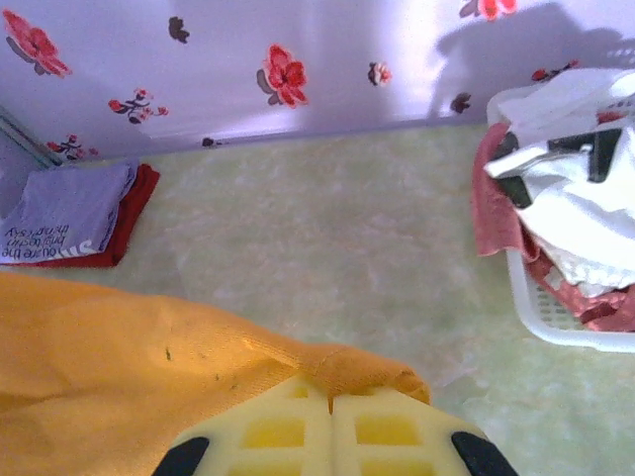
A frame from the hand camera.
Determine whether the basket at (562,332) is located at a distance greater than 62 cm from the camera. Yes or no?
No
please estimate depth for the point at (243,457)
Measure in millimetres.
59 mm
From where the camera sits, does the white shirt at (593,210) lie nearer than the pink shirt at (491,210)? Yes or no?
Yes
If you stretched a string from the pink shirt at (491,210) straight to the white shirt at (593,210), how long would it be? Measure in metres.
0.097 m
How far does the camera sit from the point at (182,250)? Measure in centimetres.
65.6 cm
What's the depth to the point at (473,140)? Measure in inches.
24.8 in
